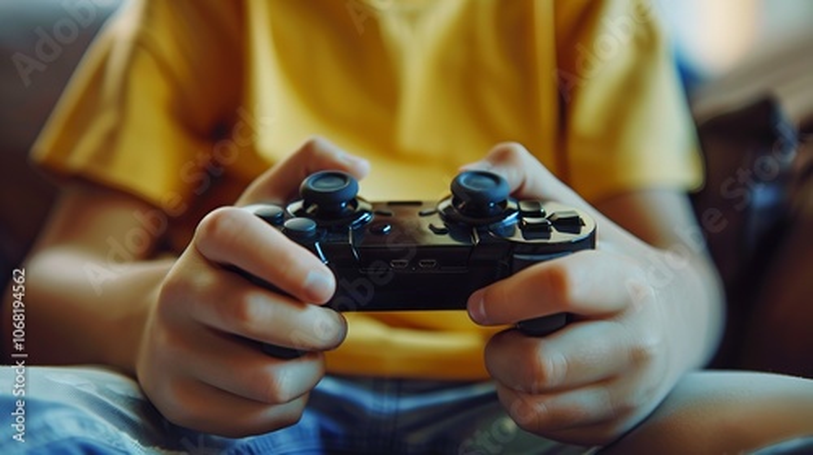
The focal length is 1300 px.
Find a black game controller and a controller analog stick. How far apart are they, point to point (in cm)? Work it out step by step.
Black game controller: pixel (425, 242), depth: about 54.7 cm
Controller analog stick: pixel (329, 190), depth: about 55.5 cm
Offset in the image plane: about 4.7 cm
Depth offset = 55.5 - 54.7 = 0.8 cm
Total distance = sqrt(offset in the image plane^2 + depth offset^2) = sqrt(4.7^2 + 0.8^2) = 4.8 cm
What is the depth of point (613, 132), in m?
0.723
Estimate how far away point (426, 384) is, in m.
0.682
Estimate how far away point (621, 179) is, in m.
0.712
